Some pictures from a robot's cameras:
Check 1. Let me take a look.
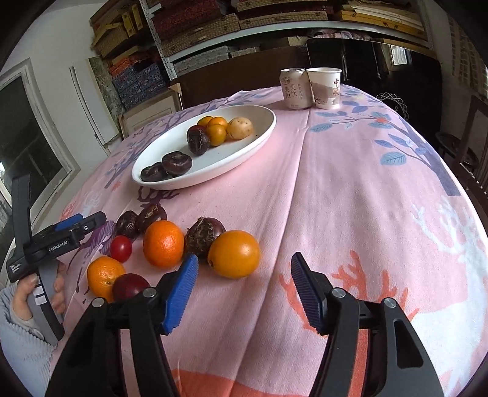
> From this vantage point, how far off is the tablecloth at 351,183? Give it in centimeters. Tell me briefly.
The tablecloth at 351,183 lies at roughly 16.9cm from the camera.
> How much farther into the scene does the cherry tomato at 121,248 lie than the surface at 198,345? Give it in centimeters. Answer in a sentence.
Depth-wise, the cherry tomato at 121,248 exceeds the surface at 198,345 by 6.7cm.
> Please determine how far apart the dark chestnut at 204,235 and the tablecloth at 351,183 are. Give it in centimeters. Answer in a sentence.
The tablecloth at 351,183 lies at a distance from the dark chestnut at 204,235 of about 15.2cm.
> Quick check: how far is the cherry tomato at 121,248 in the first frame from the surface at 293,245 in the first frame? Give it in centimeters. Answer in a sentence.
The segment joining the cherry tomato at 121,248 in the first frame and the surface at 293,245 in the first frame has a length of 18.1cm.
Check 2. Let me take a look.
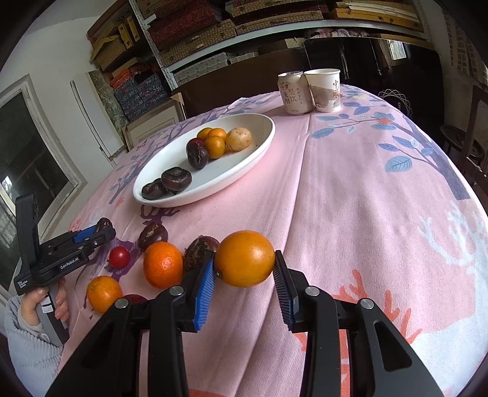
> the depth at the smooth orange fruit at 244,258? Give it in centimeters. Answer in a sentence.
The depth at the smooth orange fruit at 244,258 is 10.4cm.
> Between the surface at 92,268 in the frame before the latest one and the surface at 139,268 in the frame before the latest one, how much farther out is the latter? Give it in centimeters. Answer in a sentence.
Along the optical axis, the surface at 139,268 in the frame before the latest one is offset behind the surface at 92,268 in the frame before the latest one by 4.4cm.
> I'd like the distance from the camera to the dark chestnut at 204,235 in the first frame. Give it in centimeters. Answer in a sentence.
Looking through the camera, the dark chestnut at 204,235 in the first frame is about 15.6cm away.
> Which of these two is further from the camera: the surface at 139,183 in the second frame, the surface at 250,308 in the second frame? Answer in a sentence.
From the camera's viewpoint, the farther of the surface at 139,183 in the second frame and the surface at 250,308 in the second frame is the surface at 139,183 in the second frame.
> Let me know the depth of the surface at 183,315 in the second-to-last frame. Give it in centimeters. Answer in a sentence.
The surface at 183,315 in the second-to-last frame has a depth from the camera of 12.9cm.
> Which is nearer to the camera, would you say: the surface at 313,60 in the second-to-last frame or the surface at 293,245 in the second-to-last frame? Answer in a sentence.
Of the surface at 313,60 in the second-to-last frame and the surface at 293,245 in the second-to-last frame, nearest the camera position is the surface at 293,245 in the second-to-last frame.
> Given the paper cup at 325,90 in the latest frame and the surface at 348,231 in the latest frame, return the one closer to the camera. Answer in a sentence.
Of the paper cup at 325,90 in the latest frame and the surface at 348,231 in the latest frame, nearest the camera position is the surface at 348,231 in the latest frame.
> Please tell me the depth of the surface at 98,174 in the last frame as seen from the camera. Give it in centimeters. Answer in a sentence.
The camera sees the surface at 98,174 in the last frame at a depth of 114.0cm.
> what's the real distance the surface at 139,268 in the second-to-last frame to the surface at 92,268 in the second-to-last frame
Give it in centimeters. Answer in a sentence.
The distance from the surface at 139,268 in the second-to-last frame to the surface at 92,268 in the second-to-last frame is 5.6cm.
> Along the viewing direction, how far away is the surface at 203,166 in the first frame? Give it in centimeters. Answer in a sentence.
The surface at 203,166 in the first frame is at a depth of 26.1cm.
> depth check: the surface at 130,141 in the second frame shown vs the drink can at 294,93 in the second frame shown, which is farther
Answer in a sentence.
Looking at the surface at 130,141 in the second frame shown and the drink can at 294,93 in the second frame shown, the one further back is the surface at 130,141 in the second frame shown.
